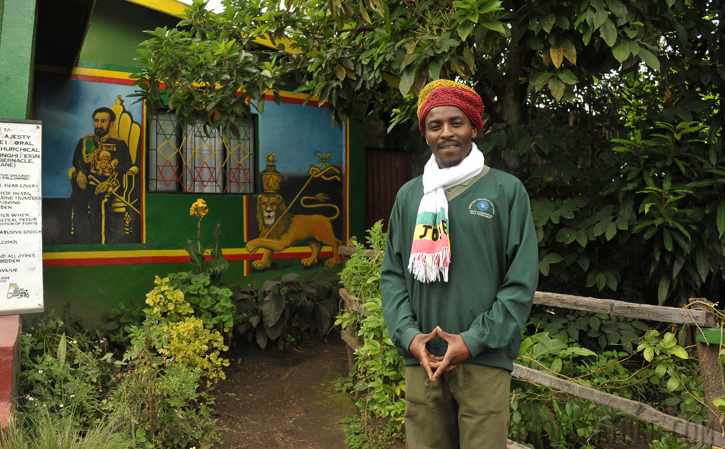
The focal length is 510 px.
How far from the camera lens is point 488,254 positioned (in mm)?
1922

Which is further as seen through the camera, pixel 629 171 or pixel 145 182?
pixel 145 182

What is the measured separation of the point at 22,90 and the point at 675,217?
5000 mm

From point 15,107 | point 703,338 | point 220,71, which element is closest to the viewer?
point 703,338

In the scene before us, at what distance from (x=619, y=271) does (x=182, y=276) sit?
14.3ft

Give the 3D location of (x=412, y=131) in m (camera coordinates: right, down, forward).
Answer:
(0.54, -1.00, 5.49)

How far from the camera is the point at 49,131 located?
18.9 ft

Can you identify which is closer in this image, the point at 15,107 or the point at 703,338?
the point at 703,338

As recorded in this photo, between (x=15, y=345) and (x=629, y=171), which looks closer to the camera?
(x=15, y=345)

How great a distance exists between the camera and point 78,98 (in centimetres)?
588

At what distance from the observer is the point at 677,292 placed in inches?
177

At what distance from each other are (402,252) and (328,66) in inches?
126

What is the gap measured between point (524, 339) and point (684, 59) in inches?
115

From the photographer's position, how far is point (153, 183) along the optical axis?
20.8 feet

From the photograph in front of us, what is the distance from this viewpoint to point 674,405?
3.58 meters

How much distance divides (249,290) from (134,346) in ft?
8.77

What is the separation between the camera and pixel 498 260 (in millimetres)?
1961

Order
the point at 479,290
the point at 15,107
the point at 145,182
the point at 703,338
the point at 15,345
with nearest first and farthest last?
the point at 479,290 → the point at 703,338 → the point at 15,345 → the point at 15,107 → the point at 145,182

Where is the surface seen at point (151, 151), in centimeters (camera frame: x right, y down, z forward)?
(-259, -89, 631)

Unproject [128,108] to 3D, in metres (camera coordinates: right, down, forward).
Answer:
(-2.78, -1.38, 6.10)

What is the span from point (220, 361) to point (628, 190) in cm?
377

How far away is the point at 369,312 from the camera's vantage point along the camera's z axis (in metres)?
3.78

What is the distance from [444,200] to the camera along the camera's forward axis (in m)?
1.96
